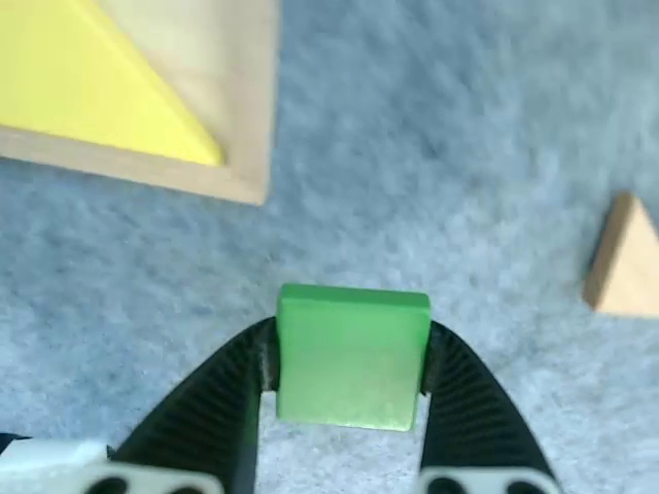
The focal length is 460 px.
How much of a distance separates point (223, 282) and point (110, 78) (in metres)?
0.07

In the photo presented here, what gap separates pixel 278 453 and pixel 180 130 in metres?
0.14

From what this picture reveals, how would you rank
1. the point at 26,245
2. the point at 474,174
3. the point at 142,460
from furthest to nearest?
the point at 26,245, the point at 474,174, the point at 142,460

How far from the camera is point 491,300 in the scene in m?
0.15

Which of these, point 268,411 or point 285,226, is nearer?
point 285,226

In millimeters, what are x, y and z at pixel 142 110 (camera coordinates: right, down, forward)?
(-53, -36, 124)

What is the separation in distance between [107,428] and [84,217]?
10.1 cm

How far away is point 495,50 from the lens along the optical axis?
11.4 centimetres

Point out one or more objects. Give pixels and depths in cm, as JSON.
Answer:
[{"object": "tray", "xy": [255, 93], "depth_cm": 11.9}, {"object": "yellow triangle", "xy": [94, 83], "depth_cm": 12.2}, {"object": "bare wood triangle", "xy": [625, 260], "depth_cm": 13.0}, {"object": "green square", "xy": [352, 329], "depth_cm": 11.0}]

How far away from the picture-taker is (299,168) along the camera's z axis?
5.34 inches

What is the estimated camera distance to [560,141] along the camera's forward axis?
12.3 cm

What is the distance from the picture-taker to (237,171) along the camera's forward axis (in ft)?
0.43

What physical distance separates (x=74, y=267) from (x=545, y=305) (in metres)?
0.16

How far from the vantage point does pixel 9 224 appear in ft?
0.52

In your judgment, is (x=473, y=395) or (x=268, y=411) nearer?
(x=473, y=395)

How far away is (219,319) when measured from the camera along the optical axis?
0.17m

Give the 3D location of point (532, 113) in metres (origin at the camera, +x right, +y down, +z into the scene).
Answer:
(0.049, -0.035, 0.120)

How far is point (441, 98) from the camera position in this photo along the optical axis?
0.12 metres
